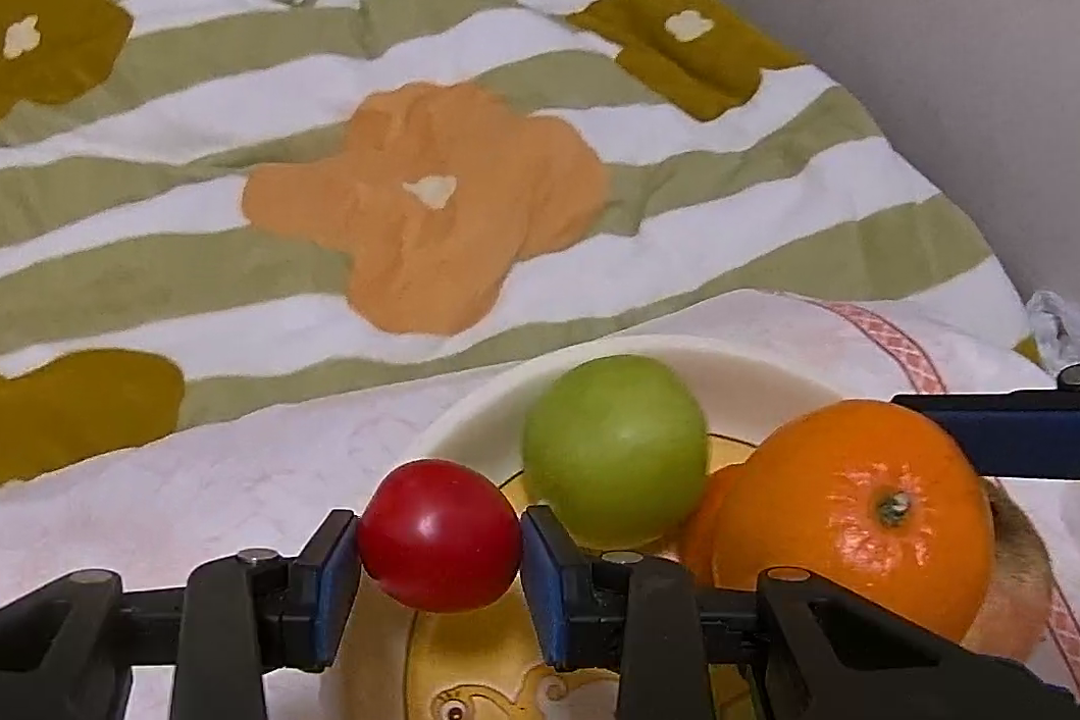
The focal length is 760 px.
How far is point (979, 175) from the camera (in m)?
0.727
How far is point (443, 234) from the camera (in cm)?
55.1
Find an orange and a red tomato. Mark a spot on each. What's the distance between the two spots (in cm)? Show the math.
Orange: at (861, 496), depth ~ 12.0 cm
Red tomato: at (442, 542), depth ~ 13.9 cm
Offset across the image ~ 7.6 cm
Depth offset = 13.9 - 12.0 = 1.9 cm
Distance = sqrt(offset across the image**2 + depth offset**2) = sqrt(7.6**2 + 1.9**2) = 7.8 cm
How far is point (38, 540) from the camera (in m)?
0.218
